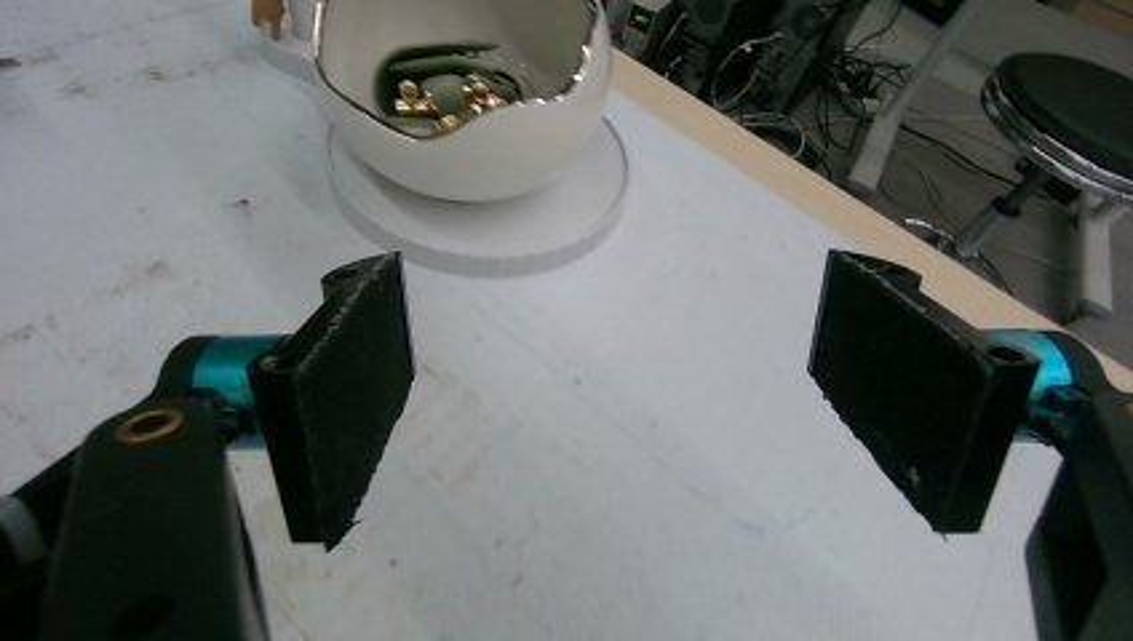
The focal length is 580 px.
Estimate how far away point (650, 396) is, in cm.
26.5
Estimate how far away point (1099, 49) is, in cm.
131.0
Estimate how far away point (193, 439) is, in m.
0.063
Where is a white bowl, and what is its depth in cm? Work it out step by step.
Position in the image: (490, 161)
Edges: (327, 101), (602, 101)
Span in pixels = 602 - 327 = 275 px
Real span ~ 11.7 cm
Depth = focal length * real span / span in pixels = 580 * 11.7 / 275 = 24.7 cm
